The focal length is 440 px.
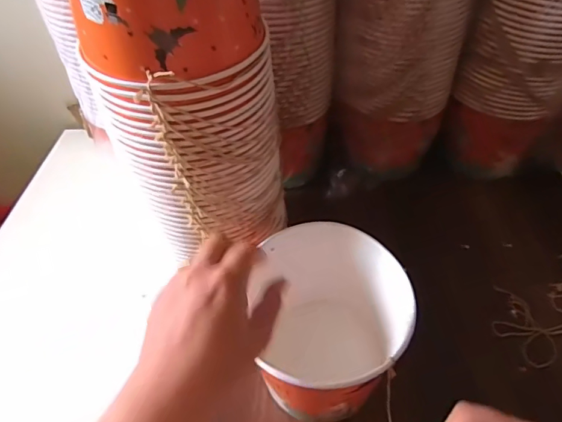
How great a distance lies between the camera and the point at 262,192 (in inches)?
18.84

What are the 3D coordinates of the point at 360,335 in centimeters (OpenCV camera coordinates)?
(8.6, 12.9, 47.9)

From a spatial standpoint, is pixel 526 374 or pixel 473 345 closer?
pixel 526 374

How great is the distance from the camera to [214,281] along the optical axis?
30.6 cm

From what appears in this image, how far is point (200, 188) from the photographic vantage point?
1.352ft

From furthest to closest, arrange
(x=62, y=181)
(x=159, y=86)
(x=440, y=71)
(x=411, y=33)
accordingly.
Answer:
(x=62, y=181), (x=440, y=71), (x=411, y=33), (x=159, y=86)

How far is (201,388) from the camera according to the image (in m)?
0.28

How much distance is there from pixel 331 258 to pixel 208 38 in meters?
0.26

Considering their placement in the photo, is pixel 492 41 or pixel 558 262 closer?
pixel 492 41

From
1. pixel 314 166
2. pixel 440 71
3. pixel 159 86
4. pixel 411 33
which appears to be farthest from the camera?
pixel 314 166

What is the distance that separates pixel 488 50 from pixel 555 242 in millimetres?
302

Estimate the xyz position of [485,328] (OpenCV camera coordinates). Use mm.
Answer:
(254, 143, 544)

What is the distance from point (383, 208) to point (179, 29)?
0.43 meters

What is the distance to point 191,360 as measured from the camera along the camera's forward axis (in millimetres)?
283

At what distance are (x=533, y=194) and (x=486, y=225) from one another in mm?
129

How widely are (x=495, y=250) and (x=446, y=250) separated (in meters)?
0.07

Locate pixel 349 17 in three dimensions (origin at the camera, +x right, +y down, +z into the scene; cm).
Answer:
(8.4, -23.9, 51.8)

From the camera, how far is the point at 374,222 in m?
0.66

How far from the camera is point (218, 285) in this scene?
30.5 centimetres

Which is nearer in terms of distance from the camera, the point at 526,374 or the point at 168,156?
the point at 168,156

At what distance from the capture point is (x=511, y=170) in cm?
64.8

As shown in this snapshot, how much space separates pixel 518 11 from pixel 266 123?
1.068 ft

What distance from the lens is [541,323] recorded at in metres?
0.52
